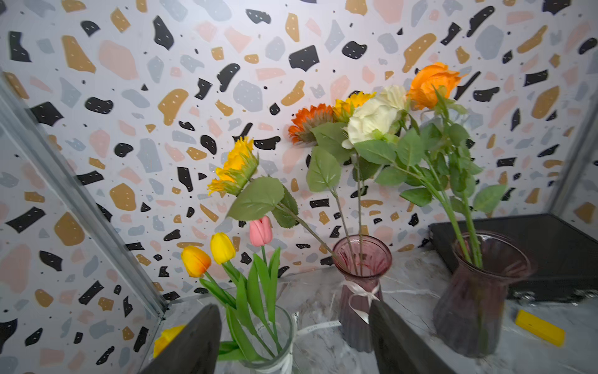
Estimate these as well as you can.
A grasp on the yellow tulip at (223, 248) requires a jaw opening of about 0.031m.
